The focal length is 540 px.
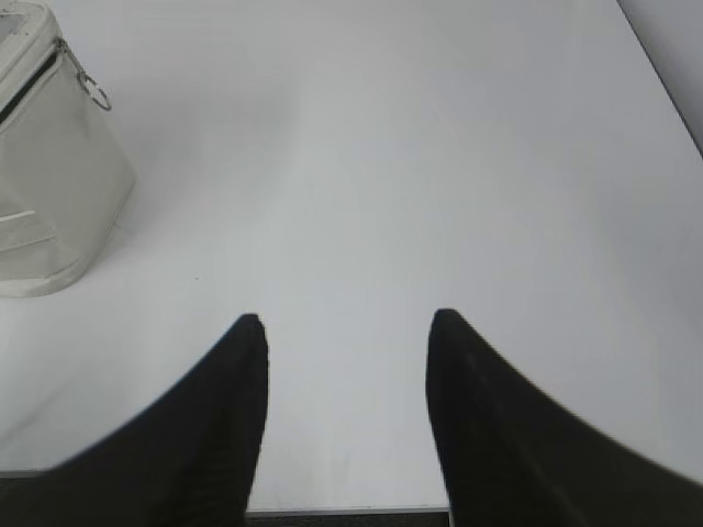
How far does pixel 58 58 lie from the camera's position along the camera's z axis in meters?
0.340

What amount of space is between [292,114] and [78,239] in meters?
0.215

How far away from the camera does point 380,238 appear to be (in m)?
0.417

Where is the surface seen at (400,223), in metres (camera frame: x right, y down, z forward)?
(0.037, -0.016, 0.425)

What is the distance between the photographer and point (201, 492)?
0.072 metres

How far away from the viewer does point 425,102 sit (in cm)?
50.3

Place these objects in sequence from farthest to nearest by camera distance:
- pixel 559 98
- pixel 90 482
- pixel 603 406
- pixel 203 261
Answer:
pixel 559 98 > pixel 203 261 > pixel 603 406 > pixel 90 482

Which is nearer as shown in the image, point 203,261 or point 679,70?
point 203,261

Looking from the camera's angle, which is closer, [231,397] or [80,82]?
[231,397]

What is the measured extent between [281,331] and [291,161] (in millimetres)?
160

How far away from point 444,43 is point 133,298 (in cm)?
38.5

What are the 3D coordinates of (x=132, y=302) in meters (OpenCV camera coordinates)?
(-0.161, 0.043, 0.393)

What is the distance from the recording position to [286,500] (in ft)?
1.034

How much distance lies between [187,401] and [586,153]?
449 mm

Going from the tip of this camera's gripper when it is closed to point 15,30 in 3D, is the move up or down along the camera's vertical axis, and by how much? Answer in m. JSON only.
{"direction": "up", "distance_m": 0.152}

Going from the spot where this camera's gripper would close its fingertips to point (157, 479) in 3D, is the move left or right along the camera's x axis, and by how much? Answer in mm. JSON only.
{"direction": "left", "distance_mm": 22}

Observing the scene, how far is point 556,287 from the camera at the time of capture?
15.29 inches

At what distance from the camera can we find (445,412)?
105 mm

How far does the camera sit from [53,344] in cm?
37.6

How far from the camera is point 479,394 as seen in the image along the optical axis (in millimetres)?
84

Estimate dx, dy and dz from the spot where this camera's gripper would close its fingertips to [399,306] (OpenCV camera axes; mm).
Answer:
(33, 20, 262)

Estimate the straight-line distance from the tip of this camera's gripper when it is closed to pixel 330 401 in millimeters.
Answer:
238

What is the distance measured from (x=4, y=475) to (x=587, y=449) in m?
0.371

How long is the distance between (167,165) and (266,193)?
9.5 cm

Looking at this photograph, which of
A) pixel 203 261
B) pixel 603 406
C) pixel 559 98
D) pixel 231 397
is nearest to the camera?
pixel 231 397

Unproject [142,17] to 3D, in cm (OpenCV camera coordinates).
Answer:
(-23.1, -24.7, 59.2)

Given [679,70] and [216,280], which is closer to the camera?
[216,280]
